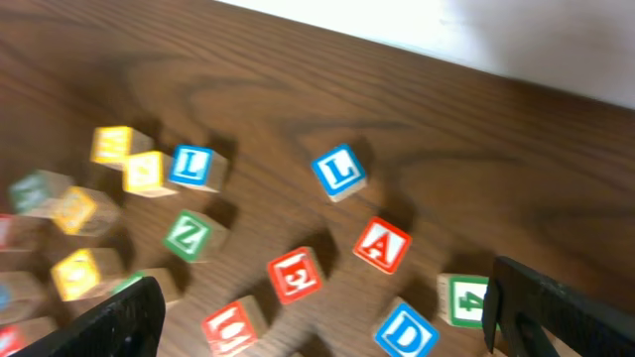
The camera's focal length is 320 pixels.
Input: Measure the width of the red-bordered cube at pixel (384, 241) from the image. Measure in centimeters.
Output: 3.0
